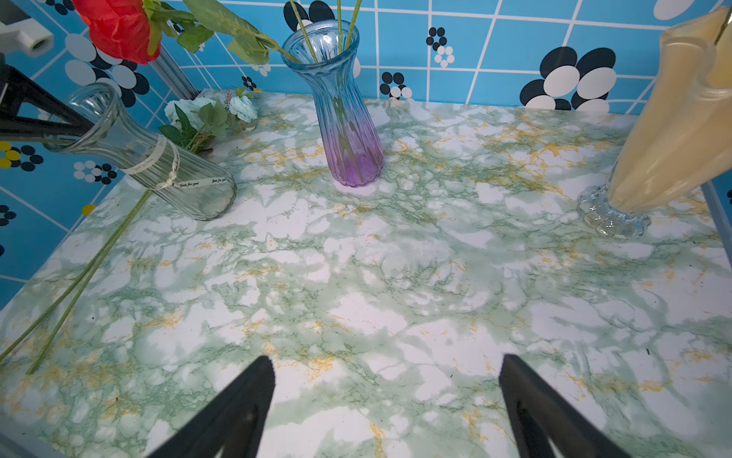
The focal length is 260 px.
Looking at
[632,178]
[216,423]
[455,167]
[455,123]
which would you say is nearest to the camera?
[216,423]

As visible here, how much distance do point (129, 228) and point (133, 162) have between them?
207 mm

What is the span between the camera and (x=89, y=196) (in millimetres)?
573

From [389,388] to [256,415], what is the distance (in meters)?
0.256

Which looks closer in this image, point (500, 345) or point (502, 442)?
point (502, 442)

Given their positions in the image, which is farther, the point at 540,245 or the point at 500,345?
the point at 540,245

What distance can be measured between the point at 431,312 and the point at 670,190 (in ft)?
1.009

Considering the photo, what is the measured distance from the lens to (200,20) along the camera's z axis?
0.255 metres

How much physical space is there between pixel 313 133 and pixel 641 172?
54.7 centimetres

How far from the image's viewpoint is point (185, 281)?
1.375 feet

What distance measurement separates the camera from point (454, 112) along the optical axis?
56.1 centimetres

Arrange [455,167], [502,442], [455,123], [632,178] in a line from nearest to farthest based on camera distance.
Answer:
1. [502,442]
2. [632,178]
3. [455,167]
4. [455,123]

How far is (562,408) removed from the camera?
68 millimetres

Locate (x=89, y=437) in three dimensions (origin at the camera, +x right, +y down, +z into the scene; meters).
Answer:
(-0.368, 0.252, 0.324)

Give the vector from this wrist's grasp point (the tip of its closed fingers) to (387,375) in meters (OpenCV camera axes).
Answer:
(0.009, 0.129, 0.229)

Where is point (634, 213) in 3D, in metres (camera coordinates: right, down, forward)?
(0.349, -0.014, 0.351)

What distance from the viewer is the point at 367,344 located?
1.131ft

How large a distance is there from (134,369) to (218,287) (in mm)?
139

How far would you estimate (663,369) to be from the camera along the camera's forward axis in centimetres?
29.9

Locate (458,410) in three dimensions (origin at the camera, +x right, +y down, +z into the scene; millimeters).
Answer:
(91, 204, 300)

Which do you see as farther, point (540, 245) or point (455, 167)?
point (455, 167)

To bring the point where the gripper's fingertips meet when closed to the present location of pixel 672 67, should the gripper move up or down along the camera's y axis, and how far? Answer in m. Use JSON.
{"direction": "up", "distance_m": 0.184}

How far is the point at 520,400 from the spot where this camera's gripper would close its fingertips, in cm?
4.6

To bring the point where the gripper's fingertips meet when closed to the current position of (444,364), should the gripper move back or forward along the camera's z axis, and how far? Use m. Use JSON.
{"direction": "forward", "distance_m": 0.229}

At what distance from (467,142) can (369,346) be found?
1.301 ft

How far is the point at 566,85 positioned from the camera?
48.8 centimetres

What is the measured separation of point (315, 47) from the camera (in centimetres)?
35.0
